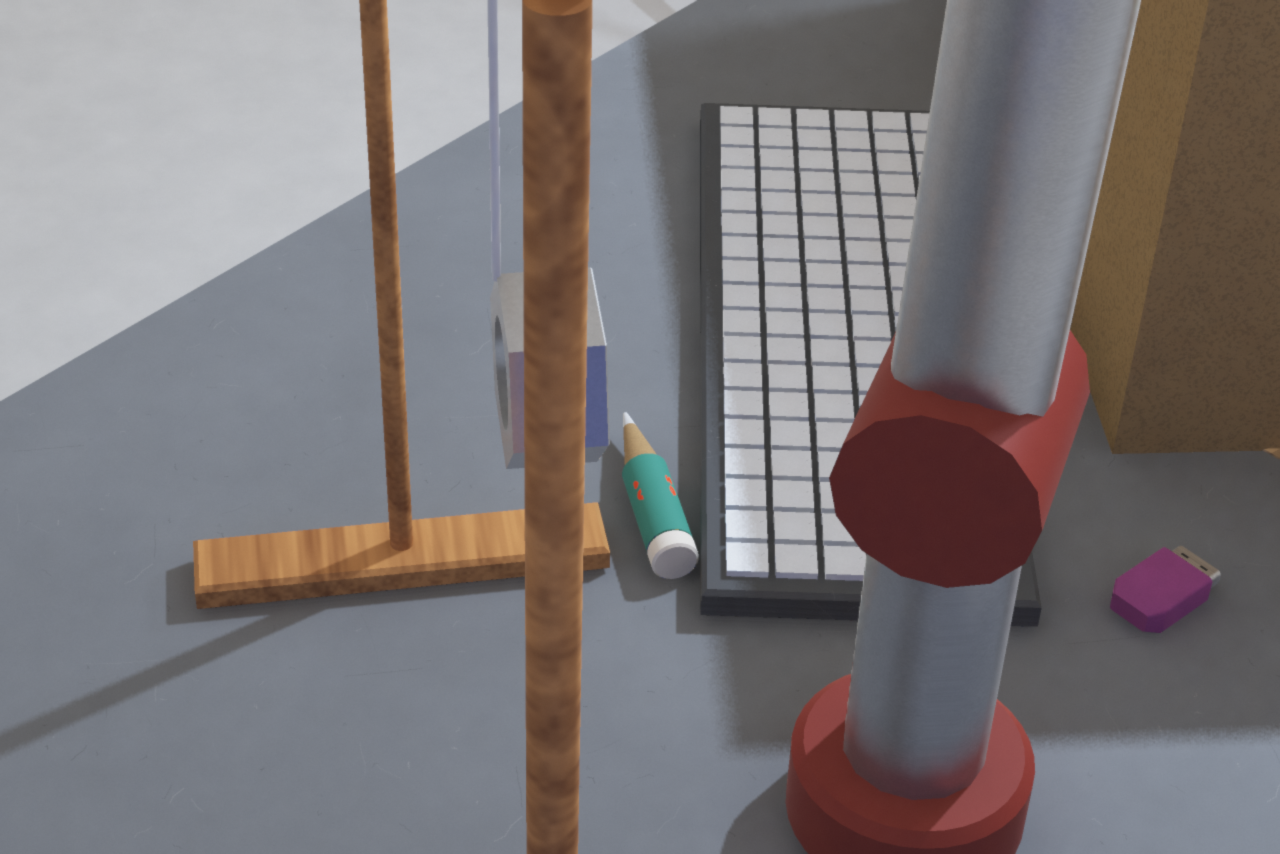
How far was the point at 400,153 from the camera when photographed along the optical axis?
2215mm

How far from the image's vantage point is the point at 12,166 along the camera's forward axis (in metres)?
2.18

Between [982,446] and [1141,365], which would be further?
[1141,365]

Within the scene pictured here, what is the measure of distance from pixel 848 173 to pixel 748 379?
0.17 metres

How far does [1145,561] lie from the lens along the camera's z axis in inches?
34.60

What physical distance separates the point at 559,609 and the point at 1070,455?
2.075ft

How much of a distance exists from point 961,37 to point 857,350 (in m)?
0.40

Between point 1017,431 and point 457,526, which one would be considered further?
point 457,526

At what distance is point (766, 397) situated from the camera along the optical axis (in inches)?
37.36

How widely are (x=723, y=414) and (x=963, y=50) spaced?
1.220 feet

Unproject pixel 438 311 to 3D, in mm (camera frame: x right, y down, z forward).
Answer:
(-91, -52, 1012)

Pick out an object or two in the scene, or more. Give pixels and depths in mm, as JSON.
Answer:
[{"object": "plug", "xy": [1163, 589], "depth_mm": 867}]

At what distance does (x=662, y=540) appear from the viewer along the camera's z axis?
2.862ft

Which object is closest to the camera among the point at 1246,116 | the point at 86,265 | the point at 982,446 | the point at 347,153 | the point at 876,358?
the point at 982,446

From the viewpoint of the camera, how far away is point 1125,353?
3.038ft

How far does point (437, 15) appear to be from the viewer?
2.43m

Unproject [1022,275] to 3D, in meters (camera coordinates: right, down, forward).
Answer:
(0.105, -0.041, 0.614)

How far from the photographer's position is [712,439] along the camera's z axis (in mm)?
927
